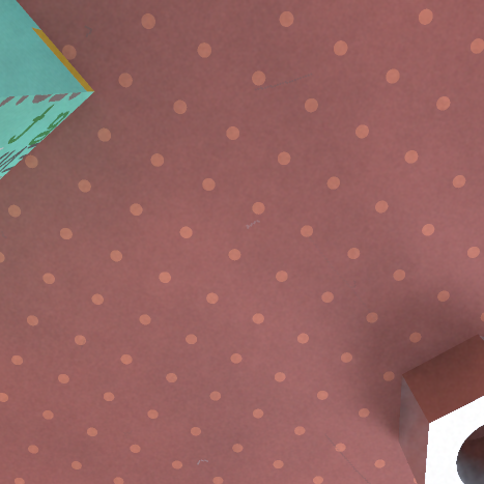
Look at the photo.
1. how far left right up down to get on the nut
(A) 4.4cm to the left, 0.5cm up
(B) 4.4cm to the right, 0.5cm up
B
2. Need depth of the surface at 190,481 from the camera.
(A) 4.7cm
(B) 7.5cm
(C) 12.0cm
C
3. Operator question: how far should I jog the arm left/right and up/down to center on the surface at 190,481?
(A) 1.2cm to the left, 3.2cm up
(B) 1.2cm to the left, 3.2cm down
B
